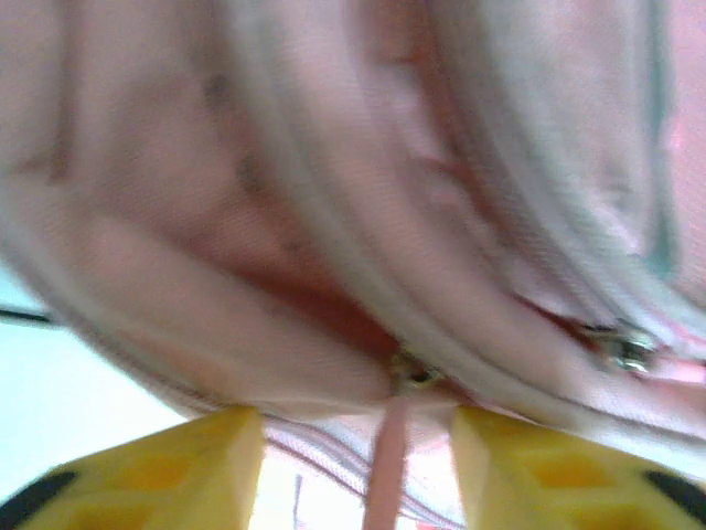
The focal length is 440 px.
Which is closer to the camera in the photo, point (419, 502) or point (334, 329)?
point (334, 329)

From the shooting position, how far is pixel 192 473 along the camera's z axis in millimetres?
65

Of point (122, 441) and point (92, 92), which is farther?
point (122, 441)

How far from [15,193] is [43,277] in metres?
0.02

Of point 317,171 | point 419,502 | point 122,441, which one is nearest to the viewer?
point 317,171

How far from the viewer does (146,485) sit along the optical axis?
7.1 cm

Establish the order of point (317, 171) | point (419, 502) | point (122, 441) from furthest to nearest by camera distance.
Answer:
point (122, 441), point (419, 502), point (317, 171)

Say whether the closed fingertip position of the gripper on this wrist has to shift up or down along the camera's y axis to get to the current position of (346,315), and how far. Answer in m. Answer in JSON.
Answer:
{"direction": "up", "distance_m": 0.024}

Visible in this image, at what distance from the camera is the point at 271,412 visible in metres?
0.10

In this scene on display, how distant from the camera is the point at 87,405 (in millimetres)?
141

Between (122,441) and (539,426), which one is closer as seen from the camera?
(539,426)

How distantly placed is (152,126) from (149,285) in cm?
3.3

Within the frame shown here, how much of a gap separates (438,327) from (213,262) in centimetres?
4.9

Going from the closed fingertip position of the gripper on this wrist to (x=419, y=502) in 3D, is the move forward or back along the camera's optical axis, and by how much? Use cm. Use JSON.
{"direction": "forward", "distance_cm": 3.0}

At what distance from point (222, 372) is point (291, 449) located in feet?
0.11

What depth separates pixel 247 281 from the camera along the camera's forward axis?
9.4 cm

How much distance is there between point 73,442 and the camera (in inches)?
5.49

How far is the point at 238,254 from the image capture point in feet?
0.31

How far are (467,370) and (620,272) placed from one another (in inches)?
1.32

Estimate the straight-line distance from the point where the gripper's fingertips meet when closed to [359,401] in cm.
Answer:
0.7

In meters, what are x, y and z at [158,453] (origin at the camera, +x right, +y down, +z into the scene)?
(-0.032, 0.030, 0.071)

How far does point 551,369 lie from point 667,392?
1.18 inches

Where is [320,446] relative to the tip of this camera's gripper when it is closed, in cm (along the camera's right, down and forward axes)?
(-0.9, 1.2, 1.7)

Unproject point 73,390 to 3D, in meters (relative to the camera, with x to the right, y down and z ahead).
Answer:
(-0.089, 0.039, 0.139)

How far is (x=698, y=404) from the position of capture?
0.09 meters

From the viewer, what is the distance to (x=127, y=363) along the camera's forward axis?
94 millimetres

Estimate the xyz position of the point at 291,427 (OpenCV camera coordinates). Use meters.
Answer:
(-0.014, 0.039, 0.106)
